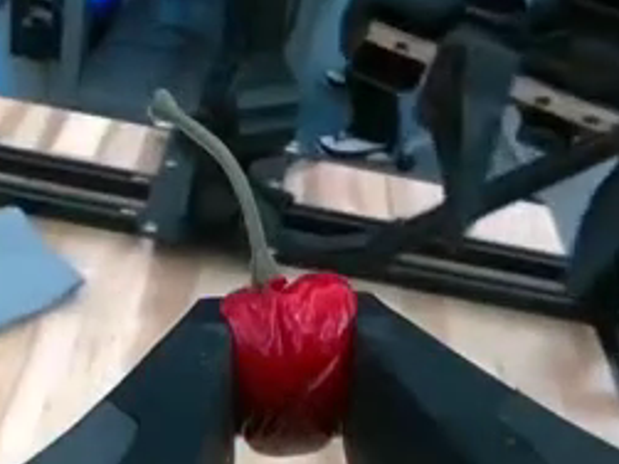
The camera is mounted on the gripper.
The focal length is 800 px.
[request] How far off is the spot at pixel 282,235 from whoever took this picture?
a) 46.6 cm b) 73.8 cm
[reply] b)
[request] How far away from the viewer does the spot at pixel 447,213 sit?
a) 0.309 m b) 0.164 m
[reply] a)
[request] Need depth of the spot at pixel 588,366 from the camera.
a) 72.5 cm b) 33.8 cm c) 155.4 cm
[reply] a)
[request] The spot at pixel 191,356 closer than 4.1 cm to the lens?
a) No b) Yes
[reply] a)
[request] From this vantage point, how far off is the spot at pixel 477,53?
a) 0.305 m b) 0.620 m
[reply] a)
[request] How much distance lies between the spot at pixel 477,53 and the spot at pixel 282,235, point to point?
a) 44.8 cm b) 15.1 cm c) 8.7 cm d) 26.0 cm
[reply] a)
